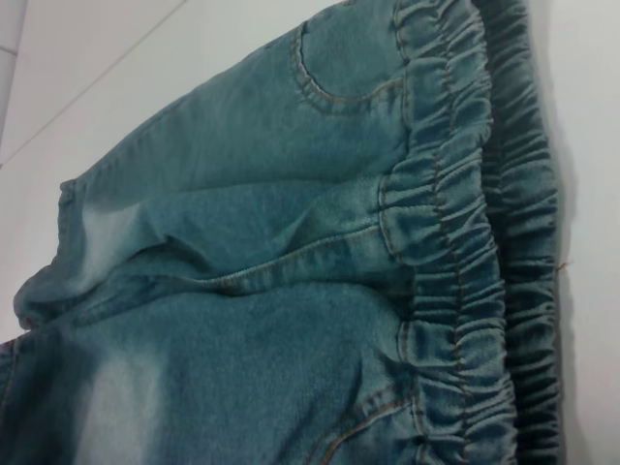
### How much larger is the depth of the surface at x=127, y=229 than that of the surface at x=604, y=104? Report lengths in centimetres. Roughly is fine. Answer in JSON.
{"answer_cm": 19}

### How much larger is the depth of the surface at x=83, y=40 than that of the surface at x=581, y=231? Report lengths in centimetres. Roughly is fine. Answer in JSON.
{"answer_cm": 49}

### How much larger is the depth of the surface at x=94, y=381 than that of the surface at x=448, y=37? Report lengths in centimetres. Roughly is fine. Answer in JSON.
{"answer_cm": 18}

